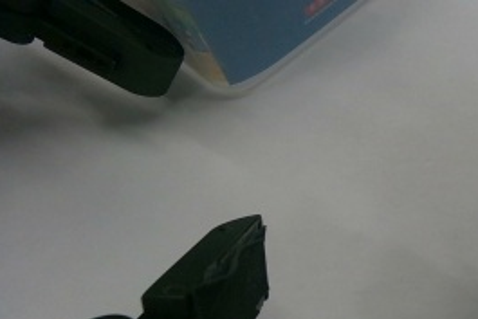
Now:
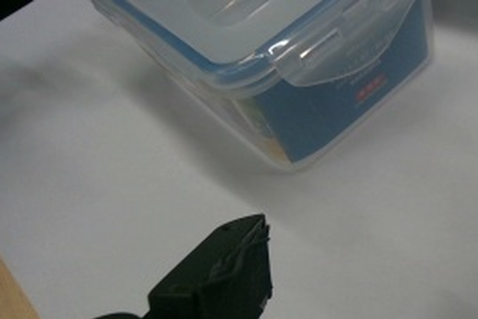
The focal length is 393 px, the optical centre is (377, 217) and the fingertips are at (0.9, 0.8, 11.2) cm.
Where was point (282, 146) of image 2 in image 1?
[218, 64]
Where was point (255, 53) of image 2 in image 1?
out of view
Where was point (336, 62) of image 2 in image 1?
out of view
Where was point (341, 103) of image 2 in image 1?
[288, 15]
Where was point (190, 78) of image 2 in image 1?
out of view
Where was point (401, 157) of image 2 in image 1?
[354, 85]
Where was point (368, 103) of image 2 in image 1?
[320, 22]
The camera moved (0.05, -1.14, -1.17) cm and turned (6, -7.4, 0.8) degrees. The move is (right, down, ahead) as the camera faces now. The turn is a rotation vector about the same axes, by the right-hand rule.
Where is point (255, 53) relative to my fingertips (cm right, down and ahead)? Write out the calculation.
Same point in image 1: out of view, so can't triangulate
Depth by eye ≈ 14.4 cm
Right of the camera = (x - centre x) × depth / focal length = (255 - 377) × 14.4 / 393 = -4.5 cm
Down from the camera = (y - centre y) × depth / focal length = (53 - 217) × 14.4 / 393 = -6.0 cm
From the fingertips = (right, down, depth) - fingertips = (-4.5, -6.0, 14.4) - (0.9, 0.8, 11.2) = (-5.4, -6.8, 3.2) cm
Would the fingertips close on that exact spot? no
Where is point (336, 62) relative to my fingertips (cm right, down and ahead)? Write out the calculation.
Same point in image 1: out of view, so can't triangulate
Depth by eye ≈ 16.1 cm
Right of the camera = (x - centre x) × depth / focal length = (336 - 377) × 16.1 / 393 = -1.7 cm
Down from the camera = (y - centre y) × depth / focal length = (62 - 217) × 16.1 / 393 = -6.3 cm
From the fingertips = (right, down, depth) - fingertips = (-1.7, -6.3, 16.1) - (0.9, 0.8, 11.2) = (-2.6, -7.1, 4.9) cm
Would the fingertips close on that exact spot? no
